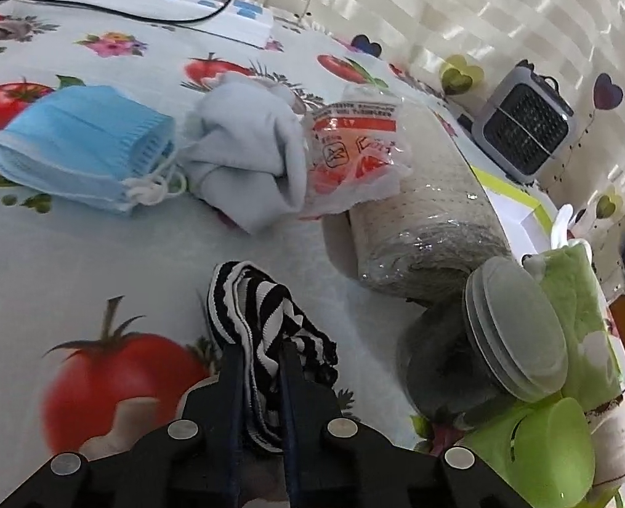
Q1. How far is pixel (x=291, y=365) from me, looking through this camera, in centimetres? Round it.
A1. 11 centimetres.

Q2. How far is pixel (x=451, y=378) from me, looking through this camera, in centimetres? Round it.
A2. 15 centimetres.

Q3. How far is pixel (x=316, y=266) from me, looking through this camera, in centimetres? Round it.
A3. 19 centimetres.

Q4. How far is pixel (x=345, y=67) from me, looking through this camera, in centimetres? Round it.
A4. 42 centimetres.

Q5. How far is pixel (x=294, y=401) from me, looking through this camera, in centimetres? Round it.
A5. 9 centimetres.

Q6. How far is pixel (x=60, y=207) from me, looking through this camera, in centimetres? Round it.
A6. 14 centimetres.

